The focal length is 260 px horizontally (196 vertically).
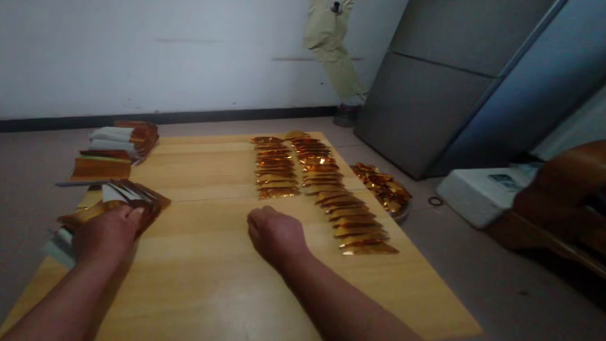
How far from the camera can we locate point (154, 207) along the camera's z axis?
1.495ft

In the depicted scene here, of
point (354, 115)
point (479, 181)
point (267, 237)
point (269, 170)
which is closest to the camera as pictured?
point (267, 237)

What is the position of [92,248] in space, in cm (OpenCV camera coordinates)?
(-27.1, 13.6, 32.2)

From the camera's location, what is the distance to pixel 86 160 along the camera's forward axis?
1.703 feet

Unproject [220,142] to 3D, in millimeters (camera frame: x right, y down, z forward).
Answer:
(-228, -99, 692)

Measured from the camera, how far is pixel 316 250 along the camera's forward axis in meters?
0.485

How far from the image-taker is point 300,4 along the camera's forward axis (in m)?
1.213

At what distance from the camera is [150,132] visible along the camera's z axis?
23.88 inches

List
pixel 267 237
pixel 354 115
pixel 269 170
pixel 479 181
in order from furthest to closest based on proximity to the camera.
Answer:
pixel 354 115 > pixel 479 181 > pixel 269 170 > pixel 267 237

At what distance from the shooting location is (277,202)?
1.812 feet

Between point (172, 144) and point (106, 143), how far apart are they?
16.7 centimetres

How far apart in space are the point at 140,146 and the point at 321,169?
0.451m

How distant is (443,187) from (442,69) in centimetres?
68.4

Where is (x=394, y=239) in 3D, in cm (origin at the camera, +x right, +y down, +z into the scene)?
(15.2, 15.1, 53.0)

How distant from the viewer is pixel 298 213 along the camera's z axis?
0.535 metres

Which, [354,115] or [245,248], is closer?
[245,248]

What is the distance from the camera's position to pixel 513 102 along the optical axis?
1.179m

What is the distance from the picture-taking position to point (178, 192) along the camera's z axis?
531 mm

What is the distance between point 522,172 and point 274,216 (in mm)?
1442

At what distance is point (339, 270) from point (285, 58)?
150.4cm

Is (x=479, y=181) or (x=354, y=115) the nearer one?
(x=479, y=181)

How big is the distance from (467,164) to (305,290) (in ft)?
4.804
